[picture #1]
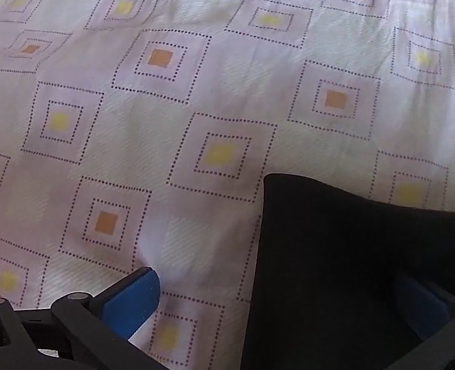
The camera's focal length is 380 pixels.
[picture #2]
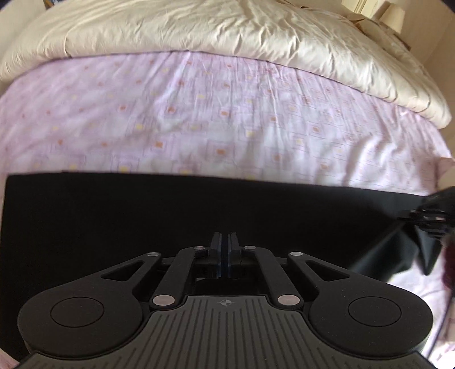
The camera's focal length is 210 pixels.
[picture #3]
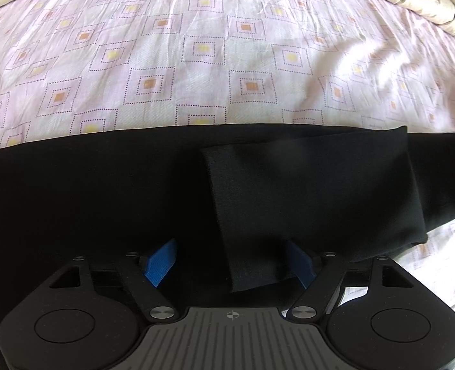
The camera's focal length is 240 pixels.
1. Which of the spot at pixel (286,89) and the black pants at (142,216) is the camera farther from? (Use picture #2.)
The more distant is the spot at pixel (286,89).
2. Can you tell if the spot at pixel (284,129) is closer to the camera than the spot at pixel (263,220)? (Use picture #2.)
No.
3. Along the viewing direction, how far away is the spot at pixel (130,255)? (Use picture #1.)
Depth: 16.1 centimetres.
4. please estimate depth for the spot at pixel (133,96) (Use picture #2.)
About 33.2 centimetres.
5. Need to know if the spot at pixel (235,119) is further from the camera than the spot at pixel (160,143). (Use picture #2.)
Yes.
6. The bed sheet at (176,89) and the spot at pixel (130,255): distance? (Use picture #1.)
It comes to 8.1 centimetres.
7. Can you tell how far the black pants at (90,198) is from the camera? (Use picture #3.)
About 14.5 centimetres from the camera.
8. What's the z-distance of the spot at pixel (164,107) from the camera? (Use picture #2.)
32.7 centimetres from the camera.
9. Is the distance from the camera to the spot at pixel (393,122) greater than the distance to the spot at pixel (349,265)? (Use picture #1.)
Yes.
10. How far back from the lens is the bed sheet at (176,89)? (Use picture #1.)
18.2 centimetres from the camera.
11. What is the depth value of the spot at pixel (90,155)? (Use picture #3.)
It's 14.9 centimetres away.
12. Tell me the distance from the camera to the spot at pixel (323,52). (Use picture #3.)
About 22.5 centimetres from the camera.
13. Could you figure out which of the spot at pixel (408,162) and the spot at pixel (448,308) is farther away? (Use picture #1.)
The spot at pixel (408,162), I'd say.
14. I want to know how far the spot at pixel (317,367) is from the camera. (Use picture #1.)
I'd say 13.4 centimetres.
